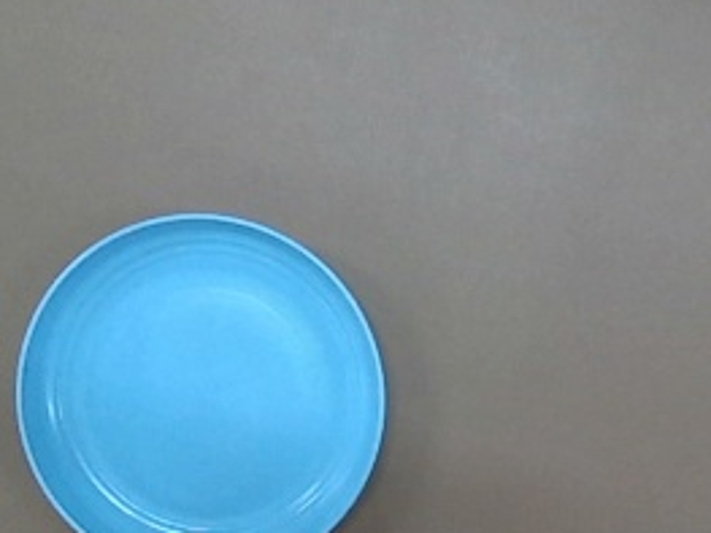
Prompt: From this vantage point, how far off is the blue plate at (204, 399)?
Response: 58 cm

Prompt: Quick check: how far is the surface at (471, 385) from the blue plate at (204, 399)?
Response: 15 cm

Prompt: Along the viewing direction, how far away is the surface at (20, 328)?
Response: 59 cm

Prompt: What distance is the surface at (123, 52) from the camera at?
Response: 58 cm

Prompt: Has the surface at (52, 447) got more than 100 cm of space between it and the camera? True or false?
Response: false

Prompt: How far is the surface at (20, 328) away from the surface at (525, 155)?
Response: 30 cm

